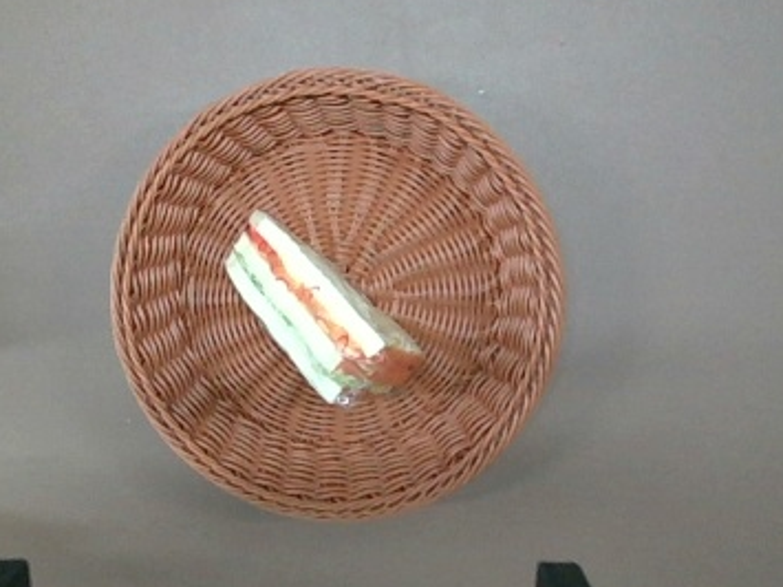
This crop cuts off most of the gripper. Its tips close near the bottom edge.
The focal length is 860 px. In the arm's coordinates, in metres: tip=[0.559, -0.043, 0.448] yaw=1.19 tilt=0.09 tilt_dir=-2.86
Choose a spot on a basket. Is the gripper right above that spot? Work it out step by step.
Basket: pixel (173, 356)
Where the gripper would land: (361, 337)
Offset right in the image ≈ -0.134 m
Offset up in the image ≈ -0.026 m
Image right, in the arm's axes = (cos(yaw), sin(yaw)) = (cos(1.19), sin(1.19)) = (0.372, 0.928)
Image up, in the arm's axes = (-sin(yaw), cos(yaw)) = (-0.928, 0.372)
Move = offset right × image right + offset up × image up = -0.134 × (0.372, 0.928) + (-0.026) × (-0.928, 0.372) = (-0.026, -0.134) m
New position = tip + move = (0.559, -0.043) + (-0.026, -0.134) = (0.533, -0.177) m
Length of the move = √((-0.026)² + (-0.134)²) = 0.136 m
Lined up (within 0.02 m)? 0.136 ≥ 0.02, so no
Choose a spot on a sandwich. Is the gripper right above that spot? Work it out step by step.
Sandwich: pixel (316, 314)
Where the gripper would land: (361, 337)
Offset right in the image ≈ -0.027 m
Offset up in the image ≈ 0.011 m
Image right, in the arm's axes = (cos(yaw), sin(yaw)) = (cos(1.19), sin(1.19)) = (0.372, 0.928)
Image up, in the arm's axes = (-sin(yaw), cos(yaw)) = (-0.928, 0.372)
Move = offset right × image right + offset up × image up = -0.027 × (0.372, 0.928) + 0.011 × (-0.928, 0.372) = (-0.020, -0.021) m
New position = tip + move = (0.559, -0.043) + (-0.020, -0.021) = (0.539, -0.064) m
Length of the move = √((-0.020)² + (-0.021)²) = 0.029 m
Lined up (within 0.02 m)? 0.029 ≥ 0.02, so no
